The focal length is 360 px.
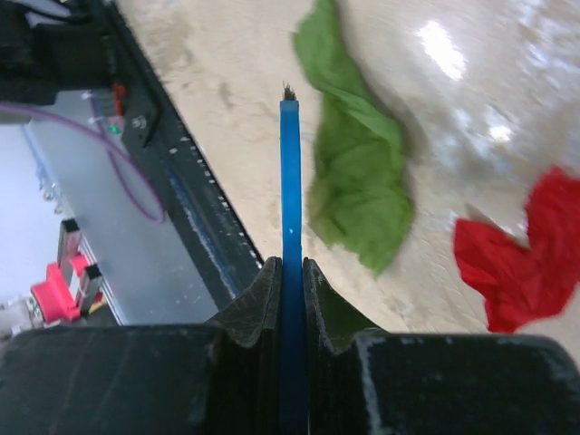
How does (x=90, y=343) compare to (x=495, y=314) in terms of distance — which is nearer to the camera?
(x=90, y=343)

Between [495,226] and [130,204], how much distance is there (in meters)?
0.457

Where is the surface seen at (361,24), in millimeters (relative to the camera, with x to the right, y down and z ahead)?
(35, -108, 191)

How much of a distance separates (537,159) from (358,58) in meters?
0.106

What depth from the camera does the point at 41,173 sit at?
31.80 inches

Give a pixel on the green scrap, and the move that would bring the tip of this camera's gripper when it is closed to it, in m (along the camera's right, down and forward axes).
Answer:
(358,181), offset (0.039, -0.043, 0.068)

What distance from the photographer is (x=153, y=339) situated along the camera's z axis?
3.3 centimetres

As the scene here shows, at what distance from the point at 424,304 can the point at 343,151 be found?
107 mm

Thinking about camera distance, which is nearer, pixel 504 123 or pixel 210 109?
pixel 504 123

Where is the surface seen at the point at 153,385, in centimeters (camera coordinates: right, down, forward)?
(-1.2, 1.4, 3.0)

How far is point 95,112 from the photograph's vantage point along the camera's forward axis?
469 millimetres

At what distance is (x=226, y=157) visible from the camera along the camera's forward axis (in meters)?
0.316

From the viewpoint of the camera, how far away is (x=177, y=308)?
0.493 m

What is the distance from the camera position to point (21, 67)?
311 millimetres

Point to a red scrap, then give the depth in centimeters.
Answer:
[526, 258], 16.3 centimeters

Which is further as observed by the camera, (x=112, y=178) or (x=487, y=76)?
(x=112, y=178)

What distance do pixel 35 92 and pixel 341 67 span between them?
301 millimetres

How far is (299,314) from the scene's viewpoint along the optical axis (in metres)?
0.114

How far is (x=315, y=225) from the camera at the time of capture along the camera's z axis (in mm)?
247
